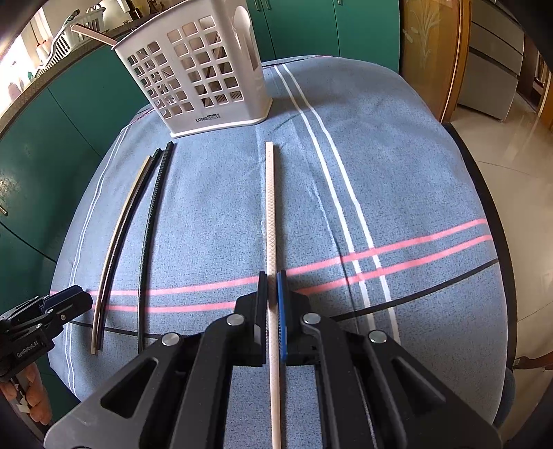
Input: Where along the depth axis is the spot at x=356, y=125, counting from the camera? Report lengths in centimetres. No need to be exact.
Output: 18 centimetres.
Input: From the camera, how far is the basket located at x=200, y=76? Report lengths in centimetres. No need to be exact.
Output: 17 centimetres.
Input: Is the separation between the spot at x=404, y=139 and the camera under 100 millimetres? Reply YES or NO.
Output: NO.
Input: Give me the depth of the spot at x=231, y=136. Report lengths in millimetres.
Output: 215 millimetres.
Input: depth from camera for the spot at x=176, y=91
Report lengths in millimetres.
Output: 183 millimetres.
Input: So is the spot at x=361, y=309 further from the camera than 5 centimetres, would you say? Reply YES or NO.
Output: YES.
